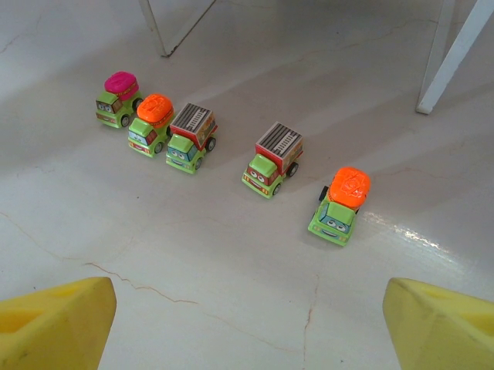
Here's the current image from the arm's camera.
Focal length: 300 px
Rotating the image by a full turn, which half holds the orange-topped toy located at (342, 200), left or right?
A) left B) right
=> B)
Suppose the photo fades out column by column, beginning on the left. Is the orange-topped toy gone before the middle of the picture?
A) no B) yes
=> A)
